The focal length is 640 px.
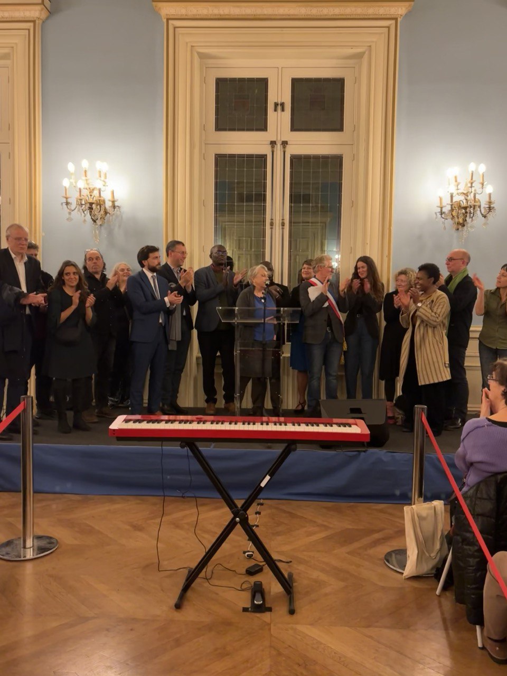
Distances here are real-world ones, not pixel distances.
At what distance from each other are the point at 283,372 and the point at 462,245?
7.04 feet

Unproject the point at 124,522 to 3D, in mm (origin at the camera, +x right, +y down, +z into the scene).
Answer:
(-788, 1126, 3898)

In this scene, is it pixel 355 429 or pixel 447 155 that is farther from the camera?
pixel 447 155

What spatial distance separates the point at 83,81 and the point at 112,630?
538 cm

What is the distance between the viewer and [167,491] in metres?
4.42

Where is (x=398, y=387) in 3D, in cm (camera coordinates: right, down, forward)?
(132, 45, 580)

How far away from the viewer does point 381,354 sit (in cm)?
573

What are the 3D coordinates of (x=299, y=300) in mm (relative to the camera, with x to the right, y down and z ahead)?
(407, -332, 5625)

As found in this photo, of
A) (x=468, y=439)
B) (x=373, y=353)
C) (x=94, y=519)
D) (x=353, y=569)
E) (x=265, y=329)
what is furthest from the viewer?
(x=373, y=353)

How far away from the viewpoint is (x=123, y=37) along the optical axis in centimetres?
628

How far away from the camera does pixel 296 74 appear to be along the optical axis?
640 cm

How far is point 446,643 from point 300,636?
0.59 meters

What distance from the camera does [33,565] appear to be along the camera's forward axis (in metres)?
3.27

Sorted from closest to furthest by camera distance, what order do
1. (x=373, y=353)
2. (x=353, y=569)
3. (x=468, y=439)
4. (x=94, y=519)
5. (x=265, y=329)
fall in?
(x=468, y=439), (x=353, y=569), (x=94, y=519), (x=265, y=329), (x=373, y=353)

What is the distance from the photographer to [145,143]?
633 cm

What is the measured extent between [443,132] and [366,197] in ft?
3.14

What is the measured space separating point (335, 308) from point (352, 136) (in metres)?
2.02

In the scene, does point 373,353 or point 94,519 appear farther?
point 373,353

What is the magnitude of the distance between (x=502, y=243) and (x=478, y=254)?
25 centimetres

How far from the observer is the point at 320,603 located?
290 centimetres

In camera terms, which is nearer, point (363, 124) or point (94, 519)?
point (94, 519)

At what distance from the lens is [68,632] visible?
8.57 ft

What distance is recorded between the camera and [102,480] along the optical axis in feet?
14.6
